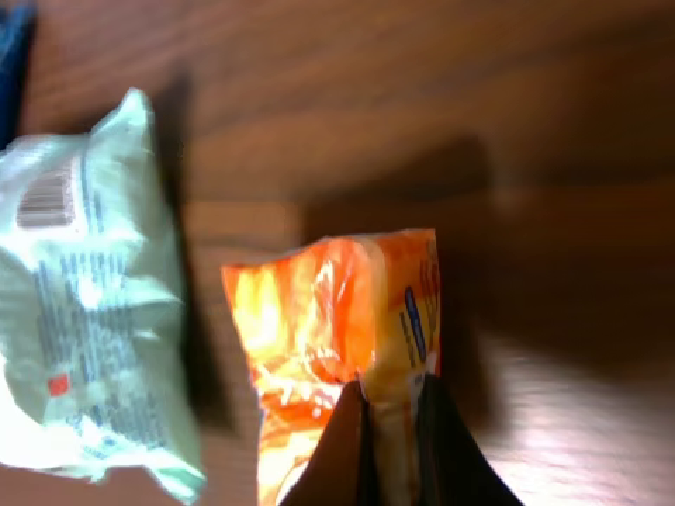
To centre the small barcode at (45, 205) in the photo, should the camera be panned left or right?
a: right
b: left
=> b
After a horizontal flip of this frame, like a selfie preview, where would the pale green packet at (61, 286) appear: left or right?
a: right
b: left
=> a
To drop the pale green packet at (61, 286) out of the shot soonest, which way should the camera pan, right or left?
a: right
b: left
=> a
